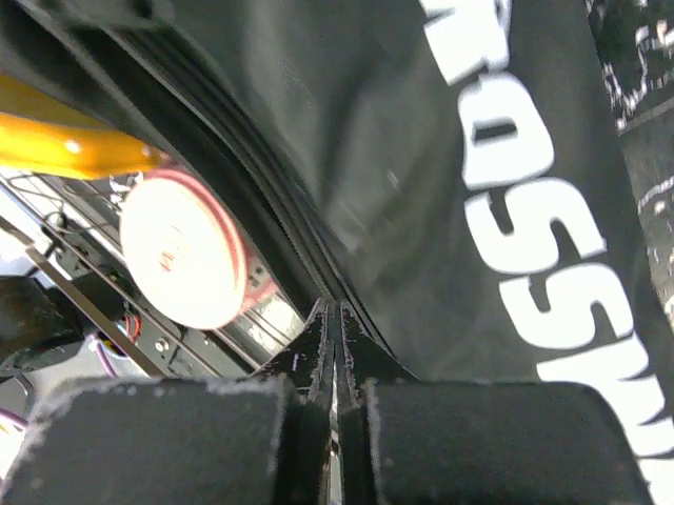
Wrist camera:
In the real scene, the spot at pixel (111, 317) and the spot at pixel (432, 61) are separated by 422 mm, point to point.
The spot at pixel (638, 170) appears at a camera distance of 227 mm.
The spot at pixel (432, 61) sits 151 mm from the camera.
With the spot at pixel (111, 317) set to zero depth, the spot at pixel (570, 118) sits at -279 mm.
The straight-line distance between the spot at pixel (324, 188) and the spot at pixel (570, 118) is 102 mm.
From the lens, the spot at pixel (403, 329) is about 214 mm away.
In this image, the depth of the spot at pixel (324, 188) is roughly 184 mm.
